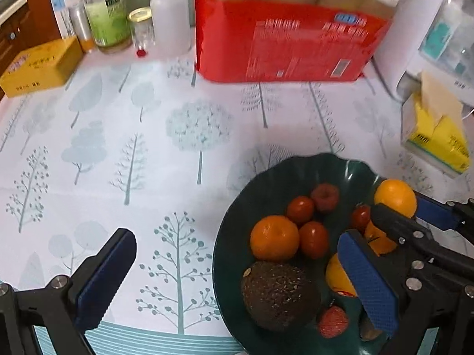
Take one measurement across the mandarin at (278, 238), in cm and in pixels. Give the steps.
True size ~ 4.6 cm
Edges: (249, 238), (300, 238)
Size in pixels = 300 - 249 = 51 px
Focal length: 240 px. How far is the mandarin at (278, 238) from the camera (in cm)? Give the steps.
Depth = focal length * true size / size in pixels = 240 * 4.6 / 51 = 21.6 cm
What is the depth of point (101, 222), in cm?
23.2
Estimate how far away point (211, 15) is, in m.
0.234
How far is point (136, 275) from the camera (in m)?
0.209
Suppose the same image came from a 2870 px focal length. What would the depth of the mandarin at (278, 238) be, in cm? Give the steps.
Depth = focal length * true size / size in pixels = 2870 * 4.6 / 51 = 258.9 cm
